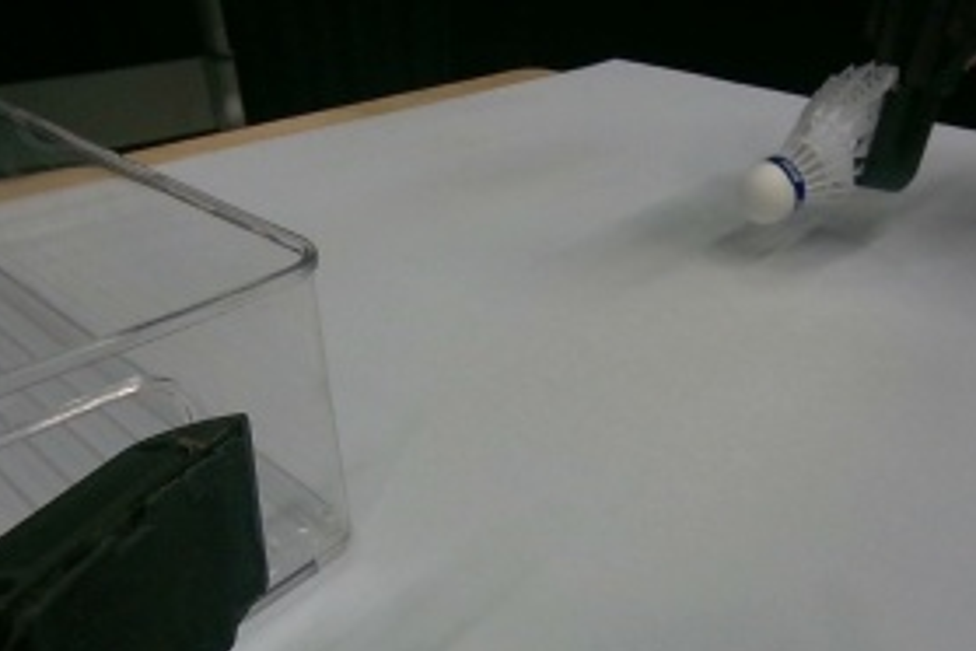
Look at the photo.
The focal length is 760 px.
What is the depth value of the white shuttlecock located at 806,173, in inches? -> About 12.8 in from the camera.
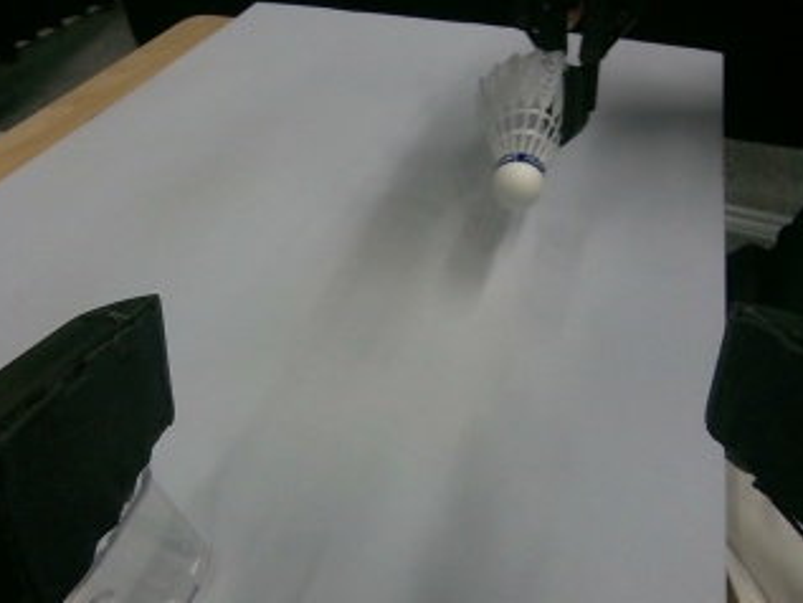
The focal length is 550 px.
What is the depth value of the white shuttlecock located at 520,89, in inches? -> About 11.5 in from the camera.
